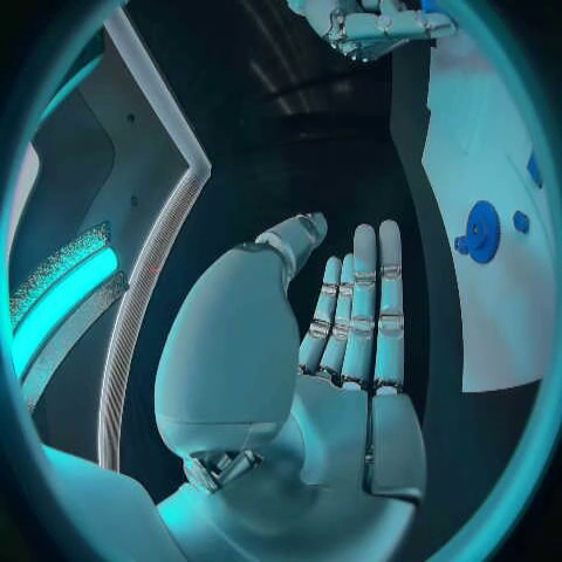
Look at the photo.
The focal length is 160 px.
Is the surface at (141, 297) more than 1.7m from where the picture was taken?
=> no
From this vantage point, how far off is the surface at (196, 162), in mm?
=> 1349mm
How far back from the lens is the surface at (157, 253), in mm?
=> 1133mm
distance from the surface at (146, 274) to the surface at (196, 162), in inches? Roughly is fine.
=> 41in
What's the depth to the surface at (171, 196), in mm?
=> 1230mm
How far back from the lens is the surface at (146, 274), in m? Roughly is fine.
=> 1.08m
